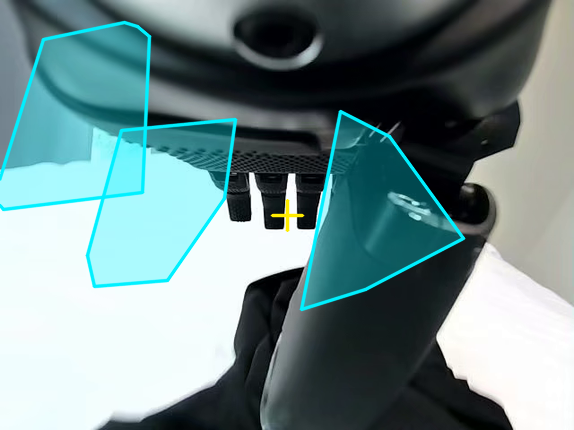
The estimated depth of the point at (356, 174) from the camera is 2.4 in.
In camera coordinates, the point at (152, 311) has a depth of 10.5 in.
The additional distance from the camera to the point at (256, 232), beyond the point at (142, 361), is 9.7 in.
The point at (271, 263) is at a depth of 15.6 in.
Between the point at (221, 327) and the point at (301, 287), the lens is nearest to the point at (301, 287).
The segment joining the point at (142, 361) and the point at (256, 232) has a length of 10.6 in.
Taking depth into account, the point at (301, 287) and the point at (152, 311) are 9.3 in apart.
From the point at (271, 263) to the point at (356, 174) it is 13.6 in.
